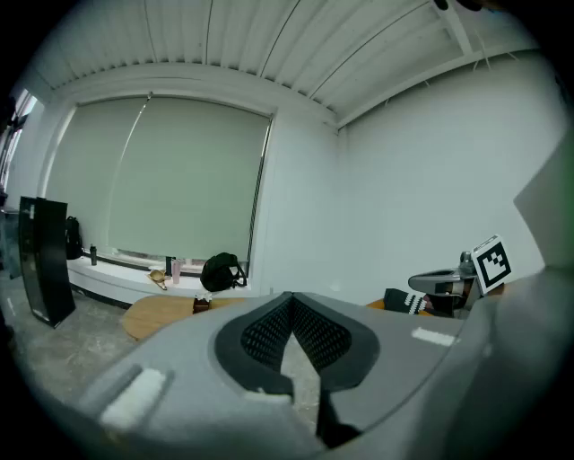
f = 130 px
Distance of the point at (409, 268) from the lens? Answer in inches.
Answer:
From where the picture was taken, the point at (409, 268) is about 36.4 inches away.
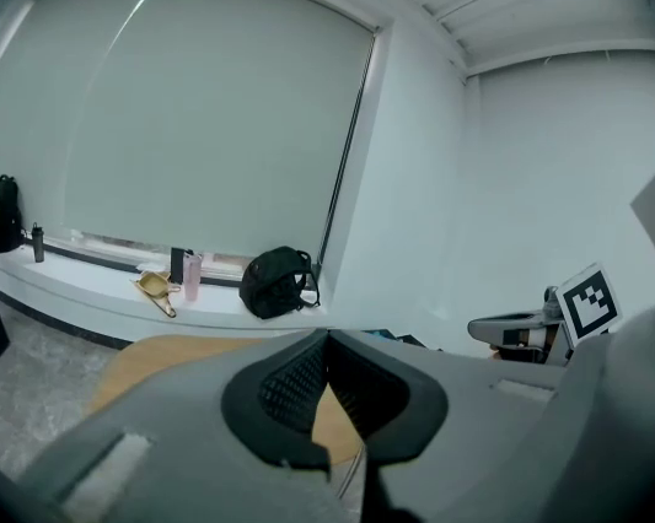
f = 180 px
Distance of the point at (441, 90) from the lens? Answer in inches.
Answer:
From where the picture was taken, the point at (441, 90) is about 39.4 inches away.
